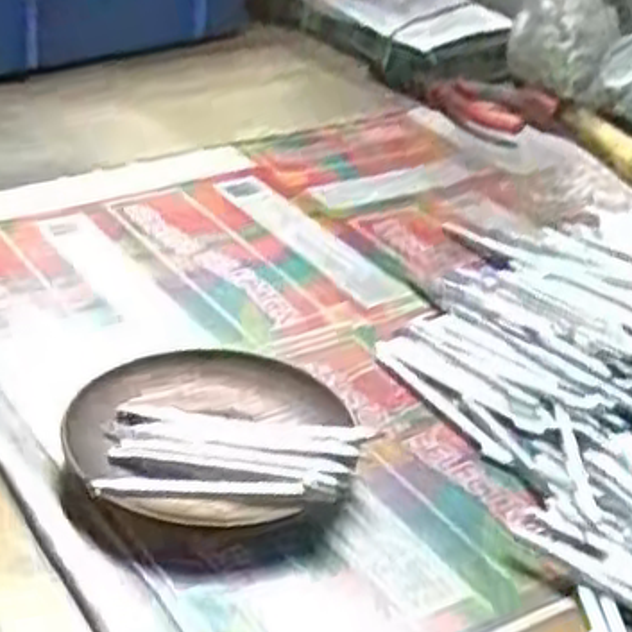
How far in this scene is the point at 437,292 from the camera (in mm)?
551

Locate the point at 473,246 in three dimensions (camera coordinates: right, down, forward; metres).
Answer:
(0.083, -0.036, 0.606)

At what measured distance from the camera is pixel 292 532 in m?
0.405

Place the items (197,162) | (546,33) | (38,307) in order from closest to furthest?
(38,307) → (197,162) → (546,33)

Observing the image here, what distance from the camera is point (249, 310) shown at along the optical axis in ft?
1.793

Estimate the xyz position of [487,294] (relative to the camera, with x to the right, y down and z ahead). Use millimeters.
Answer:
(82, -9, 541)

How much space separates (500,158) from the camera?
73.0 cm

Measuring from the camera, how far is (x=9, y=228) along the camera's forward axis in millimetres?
603

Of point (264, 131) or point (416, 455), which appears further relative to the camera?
point (264, 131)

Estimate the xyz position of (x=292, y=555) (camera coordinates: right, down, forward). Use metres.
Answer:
(-0.008, 0.088, 0.400)

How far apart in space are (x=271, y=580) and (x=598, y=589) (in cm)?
11.8

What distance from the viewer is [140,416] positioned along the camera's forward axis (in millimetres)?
447

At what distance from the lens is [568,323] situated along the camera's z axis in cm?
51.7

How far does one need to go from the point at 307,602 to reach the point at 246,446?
0.243 feet

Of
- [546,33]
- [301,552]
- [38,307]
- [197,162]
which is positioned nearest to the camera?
[301,552]

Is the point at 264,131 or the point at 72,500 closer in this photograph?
the point at 72,500

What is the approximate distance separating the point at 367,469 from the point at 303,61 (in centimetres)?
46.4

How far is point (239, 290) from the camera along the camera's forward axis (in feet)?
1.832

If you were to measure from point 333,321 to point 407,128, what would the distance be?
0.254 m

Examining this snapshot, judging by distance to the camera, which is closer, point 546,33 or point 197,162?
point 197,162

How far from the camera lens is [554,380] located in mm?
499

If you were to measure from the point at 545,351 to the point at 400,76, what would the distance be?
14.38 inches

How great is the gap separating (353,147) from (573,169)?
0.444 ft
